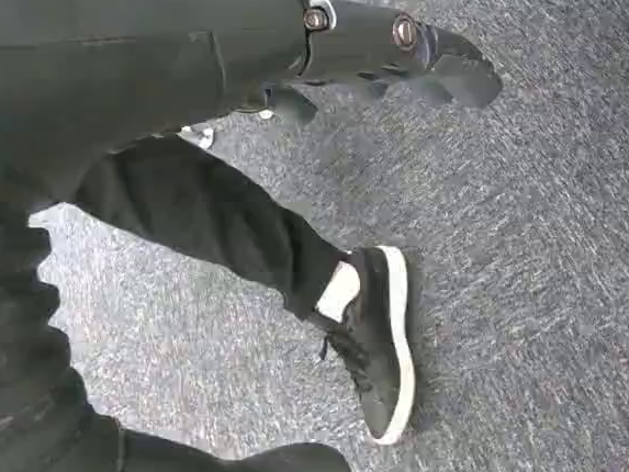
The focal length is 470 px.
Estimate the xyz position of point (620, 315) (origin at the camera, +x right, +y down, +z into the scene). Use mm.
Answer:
(285, 74, 407)

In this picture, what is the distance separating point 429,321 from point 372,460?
183 mm

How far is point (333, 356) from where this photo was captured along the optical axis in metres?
0.620

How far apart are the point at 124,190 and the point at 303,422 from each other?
369 mm

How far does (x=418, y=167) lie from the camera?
1.909ft

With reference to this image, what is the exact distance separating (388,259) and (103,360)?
27.31 inches

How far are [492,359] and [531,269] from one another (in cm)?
10.5

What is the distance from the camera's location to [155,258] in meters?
0.914

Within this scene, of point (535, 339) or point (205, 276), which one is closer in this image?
point (535, 339)

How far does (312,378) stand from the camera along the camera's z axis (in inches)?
25.05

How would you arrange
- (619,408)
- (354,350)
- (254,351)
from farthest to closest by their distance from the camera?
(254,351), (354,350), (619,408)

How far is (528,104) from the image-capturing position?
50.2cm

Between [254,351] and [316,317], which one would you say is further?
[254,351]

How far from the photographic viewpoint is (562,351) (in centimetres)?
43.7

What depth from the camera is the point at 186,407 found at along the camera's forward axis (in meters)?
0.788

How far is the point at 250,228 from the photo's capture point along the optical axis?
0.536 m

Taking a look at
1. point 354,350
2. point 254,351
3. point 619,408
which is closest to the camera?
point 619,408

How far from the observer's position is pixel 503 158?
0.511 metres

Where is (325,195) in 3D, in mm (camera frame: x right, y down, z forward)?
(17, -57, 675)

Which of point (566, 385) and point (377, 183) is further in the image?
point (377, 183)

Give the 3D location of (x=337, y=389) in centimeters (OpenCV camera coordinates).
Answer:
(3.1, 19.8, 60.7)

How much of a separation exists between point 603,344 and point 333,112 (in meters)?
0.463

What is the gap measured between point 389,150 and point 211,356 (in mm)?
431
